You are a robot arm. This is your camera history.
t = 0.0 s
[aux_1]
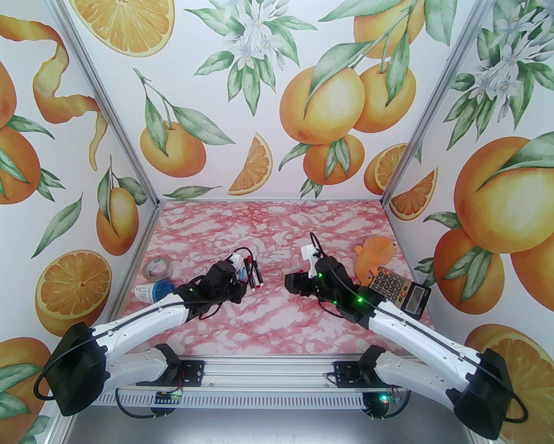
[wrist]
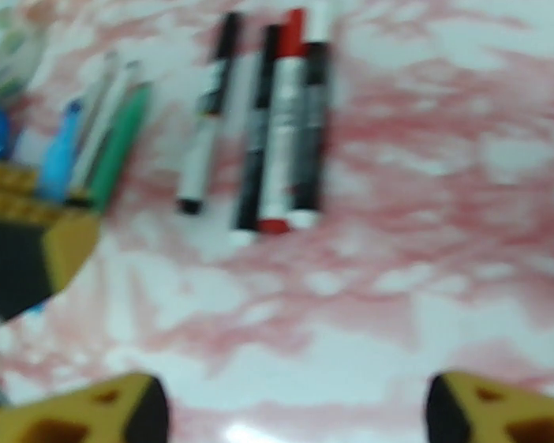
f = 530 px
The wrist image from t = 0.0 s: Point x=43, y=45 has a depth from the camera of 0.495 m.
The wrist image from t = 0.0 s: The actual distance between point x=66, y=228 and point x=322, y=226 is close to 0.137 m.
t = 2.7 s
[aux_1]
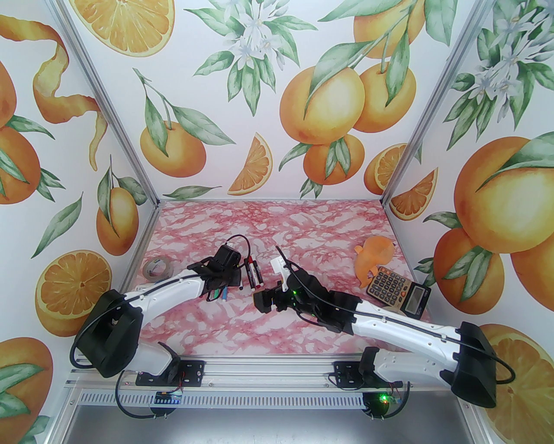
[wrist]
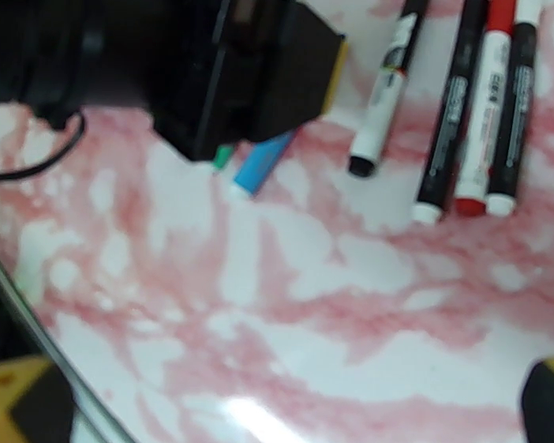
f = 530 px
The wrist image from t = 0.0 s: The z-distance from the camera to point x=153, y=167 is 0.366 m.
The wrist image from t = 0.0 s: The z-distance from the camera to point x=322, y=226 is 0.291 m.
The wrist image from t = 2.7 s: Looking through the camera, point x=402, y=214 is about 0.280 m away.
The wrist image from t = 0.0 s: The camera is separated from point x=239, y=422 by 0.288 m.
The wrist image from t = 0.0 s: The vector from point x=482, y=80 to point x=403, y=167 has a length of 0.065 m.
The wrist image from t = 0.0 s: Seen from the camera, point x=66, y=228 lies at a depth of 0.223 m.
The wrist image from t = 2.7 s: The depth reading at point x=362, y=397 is 0.261 m.
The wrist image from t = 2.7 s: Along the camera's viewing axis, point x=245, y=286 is 0.311 m out.
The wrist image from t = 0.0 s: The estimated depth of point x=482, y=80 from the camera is 0.262 m.
